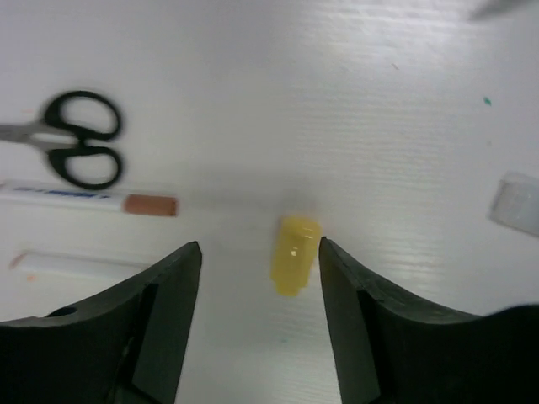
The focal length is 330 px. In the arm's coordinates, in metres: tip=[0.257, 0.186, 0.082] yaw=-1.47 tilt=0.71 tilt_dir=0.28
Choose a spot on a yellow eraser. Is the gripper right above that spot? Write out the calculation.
Yellow eraser: pixel (300, 233)
Spot straight below the gripper: (277, 219)
Gap right in the picture ≈ 0.014 m
Gap up in the picture ≈ -0.008 m
Picture right, in the arm's axes = (cos(yaw), sin(yaw)) = (cos(-1.47), sin(-1.47)) = (0.101, -0.995)
Picture up, in the arm's axes = (-sin(yaw), cos(yaw)) = (0.995, 0.101)
Move = gap right * picture right + gap up * picture up = 0.014 * (0.101, -0.995) + (-0.008) * (0.995, 0.101) = (-0.007, -0.015) m
New position = tip + move = (0.257, 0.186) + (-0.007, -0.015) = (0.250, 0.171) m
Distance to move = sqrt((-0.007)^2 + (-0.015)^2) = 0.017 m
Lined up (within 0.02 m)? 0.017 < 0.02, so yes
